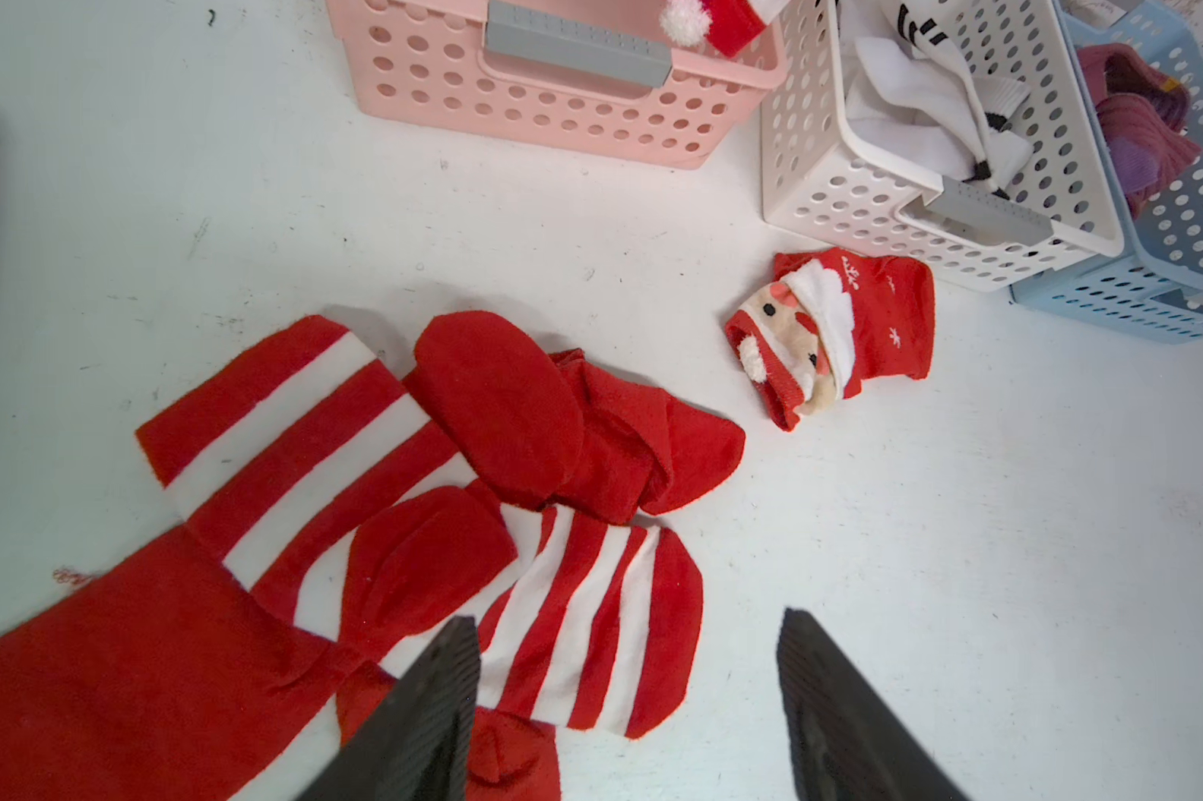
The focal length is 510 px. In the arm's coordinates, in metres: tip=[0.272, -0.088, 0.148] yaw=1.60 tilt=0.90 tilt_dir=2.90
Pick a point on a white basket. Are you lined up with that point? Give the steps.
White basket: pixel (847, 193)
Where the gripper would land, going straight down: (533, 603)
Error right in the picture ≈ 0.157 m
Error up in the picture ≈ 0.197 m
Picture right, in the arm's axes = (cos(yaw), sin(yaw)) = (cos(1.60), sin(1.60)) = (-0.029, 1.000)
Picture up, in the arm's axes = (-sin(yaw), cos(yaw)) = (-1.000, -0.029)
Move = error right * picture right + error up * picture up = 0.157 * (-0.029, 1.000) + 0.197 * (-1.000, -0.029) = (-0.202, 0.151) m
Goal = tip + move = (0.272, -0.088) + (-0.202, 0.151) = (0.070, 0.063) m
Distance to move = sqrt((-0.202)^2 + 0.151^2) = 0.252 m
Lined up (within 0.02 m)? 0.252 >= 0.02, so no
